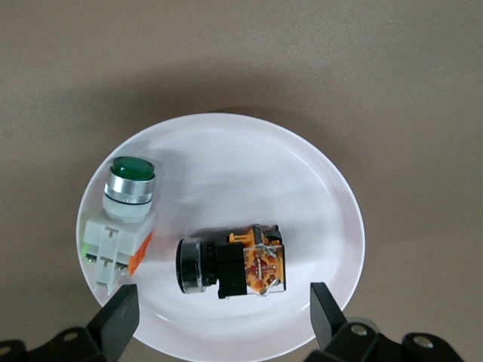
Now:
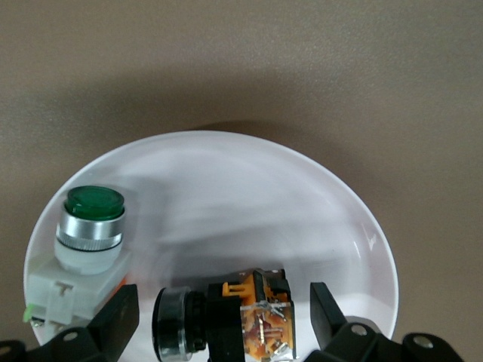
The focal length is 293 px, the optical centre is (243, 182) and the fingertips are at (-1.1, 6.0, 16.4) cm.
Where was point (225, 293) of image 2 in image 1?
[231, 240]
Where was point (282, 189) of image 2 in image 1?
[277, 161]
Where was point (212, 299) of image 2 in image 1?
[221, 243]
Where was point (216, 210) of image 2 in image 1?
[225, 177]
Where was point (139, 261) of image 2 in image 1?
[163, 218]
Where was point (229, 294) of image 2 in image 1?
[235, 241]
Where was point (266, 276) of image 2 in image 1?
[263, 230]
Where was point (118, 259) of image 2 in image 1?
[148, 214]
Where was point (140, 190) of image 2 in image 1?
[166, 161]
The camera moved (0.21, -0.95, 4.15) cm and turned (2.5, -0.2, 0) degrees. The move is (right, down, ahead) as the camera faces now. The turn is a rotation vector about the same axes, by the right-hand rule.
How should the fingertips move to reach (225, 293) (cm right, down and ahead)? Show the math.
In image 1: (231, 240)
Lens distortion: small
Corrected for the turn = (231, 240) rotated by (-2.5, 0.2, 0) degrees = (232, 253)
Parallax in y = 253 - 293 = -40 px
Pixels from centre = 253 - 182 = 71 px
Depth = (focal length * move down - pixels from centre * move ahead) / parallax = (293 * (-0.95) - 71 * 4.15) / (-40) = (-278.35 - 294.65) / (-40) = -573 / (-40) = 14.3 cm
Right of the camera = (x - centre x) * depth / focal length = (225 - 243) * 14.3 / 293 = -0.9 cm
Down from the camera = (y - centre y) * depth / focal length = (293 - 182) * 14.3 / 293 = 5.4 cm
Offset = (right, down, depth) - fingertips = (-0.9, 5.4, 14.3) - (-1.1, 6.0, 16.4) = (0.2, -0.6, -2.1) cm
Between the fingers? yes
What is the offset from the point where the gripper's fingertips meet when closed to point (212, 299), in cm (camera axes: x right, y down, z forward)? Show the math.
In image 1: (221, 243)
Lens distortion: small
Corrected for the turn = (221, 243) rotated by (-2.5, 0.2, 0) degrees = (222, 256)
Parallax in y = 256 - 299 = -43 px
Pixels from centre = 256 - 182 = 74 px
Depth = (focal length * move down - pixels from centre * move ahead) / parallax = (293 * (-0.95) - 74 * 4.15) / (-43) = (-278.35 - 307.1) / (-43) = -585.45 / (-43) = 13.6 cm
Right of the camera = (x - centre x) * depth / focal length = (212 - 243) * 13.6 / 293 = -1.4 cm
Down from the camera = (y - centre y) * depth / focal length = (299 - 182) * 13.6 / 293 = 5.4 cm
Offset = (right, down, depth) - fingertips = (-1.4, 5.4, 13.6) - (-1.1, 6.0, 16.4) = (-0.3, -0.6, -2.8) cm
Between the fingers? maybe
